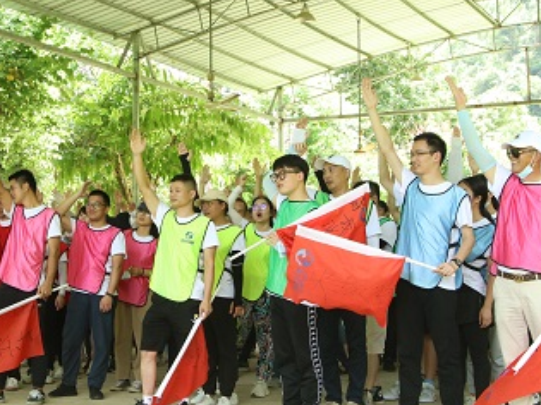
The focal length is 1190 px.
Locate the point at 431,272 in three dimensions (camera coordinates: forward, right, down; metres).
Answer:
(6.59, 0.87, 0.38)

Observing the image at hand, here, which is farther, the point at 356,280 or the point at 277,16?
the point at 277,16

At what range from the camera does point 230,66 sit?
2485cm

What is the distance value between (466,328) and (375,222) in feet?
3.07

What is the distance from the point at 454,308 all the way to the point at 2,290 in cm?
324

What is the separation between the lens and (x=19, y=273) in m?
8.10

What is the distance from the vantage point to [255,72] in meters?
25.8

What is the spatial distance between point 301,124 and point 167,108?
14931mm

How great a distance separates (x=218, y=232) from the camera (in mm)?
7440

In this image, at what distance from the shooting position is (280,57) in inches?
993

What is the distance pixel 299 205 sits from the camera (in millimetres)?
7117

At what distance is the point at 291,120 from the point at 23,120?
27.8 ft

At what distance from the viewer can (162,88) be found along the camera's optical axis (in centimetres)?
2266

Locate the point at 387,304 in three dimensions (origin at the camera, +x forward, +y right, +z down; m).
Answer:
(6.78, 0.65, 0.57)

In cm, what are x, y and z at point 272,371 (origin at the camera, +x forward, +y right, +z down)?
(863, 1, 122)

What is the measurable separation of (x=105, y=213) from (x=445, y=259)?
9.24ft

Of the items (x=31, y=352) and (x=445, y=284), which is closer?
(x=445, y=284)

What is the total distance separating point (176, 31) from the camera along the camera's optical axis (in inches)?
854

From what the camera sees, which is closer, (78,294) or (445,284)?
(445,284)

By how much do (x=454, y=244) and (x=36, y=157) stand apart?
15912 millimetres

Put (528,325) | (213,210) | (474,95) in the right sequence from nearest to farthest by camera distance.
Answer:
(528,325) → (213,210) → (474,95)

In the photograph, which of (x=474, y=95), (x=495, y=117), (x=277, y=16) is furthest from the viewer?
(x=474, y=95)

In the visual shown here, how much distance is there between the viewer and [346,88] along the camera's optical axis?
3152 centimetres
